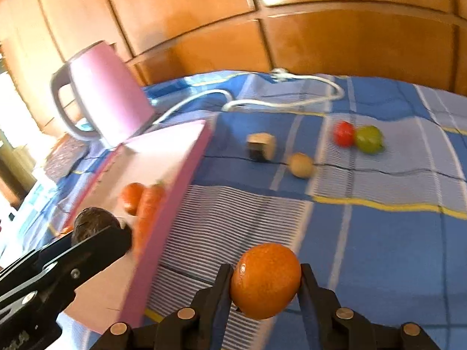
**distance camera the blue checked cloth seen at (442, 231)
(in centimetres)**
approximately 15.8 centimetres

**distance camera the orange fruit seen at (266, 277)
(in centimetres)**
approximately 9.8 centimetres

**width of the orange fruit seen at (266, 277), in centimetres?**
approximately 3.0 centimetres

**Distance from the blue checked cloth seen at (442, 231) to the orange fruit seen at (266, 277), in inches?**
approximately 6.6 inches

